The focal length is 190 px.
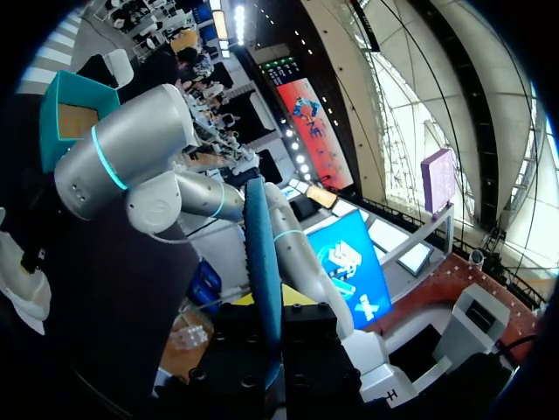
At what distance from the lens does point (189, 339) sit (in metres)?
1.124

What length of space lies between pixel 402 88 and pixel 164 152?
6520 mm

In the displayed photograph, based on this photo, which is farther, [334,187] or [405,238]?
[334,187]

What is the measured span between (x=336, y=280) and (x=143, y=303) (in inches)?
51.01

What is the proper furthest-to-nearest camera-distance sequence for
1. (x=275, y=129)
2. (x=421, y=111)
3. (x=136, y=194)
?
1. (x=275, y=129)
2. (x=421, y=111)
3. (x=136, y=194)

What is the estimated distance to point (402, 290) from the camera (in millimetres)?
1940

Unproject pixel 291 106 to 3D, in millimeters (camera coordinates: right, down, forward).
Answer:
(484, -3862, 5798)

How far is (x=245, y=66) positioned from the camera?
18.036 ft

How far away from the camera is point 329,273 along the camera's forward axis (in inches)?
52.70

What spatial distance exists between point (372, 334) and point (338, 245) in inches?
37.53

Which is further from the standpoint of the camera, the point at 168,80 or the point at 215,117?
the point at 215,117

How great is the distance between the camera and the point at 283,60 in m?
5.231

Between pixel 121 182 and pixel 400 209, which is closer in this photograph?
pixel 121 182

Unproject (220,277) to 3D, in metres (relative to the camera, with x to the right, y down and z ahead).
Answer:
(-0.852, 0.941, 2.551)

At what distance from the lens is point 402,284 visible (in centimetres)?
202.8

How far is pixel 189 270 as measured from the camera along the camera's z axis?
0.804 meters

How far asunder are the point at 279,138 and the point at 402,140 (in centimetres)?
431.5

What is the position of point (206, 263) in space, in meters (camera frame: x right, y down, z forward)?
(-0.914, 0.632, 2.195)

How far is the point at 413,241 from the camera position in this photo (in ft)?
5.331

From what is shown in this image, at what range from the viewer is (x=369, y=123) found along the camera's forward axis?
5.158m

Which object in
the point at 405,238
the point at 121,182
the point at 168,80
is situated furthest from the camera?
the point at 405,238

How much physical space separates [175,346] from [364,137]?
6.624 m

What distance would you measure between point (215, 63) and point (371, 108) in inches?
248.42
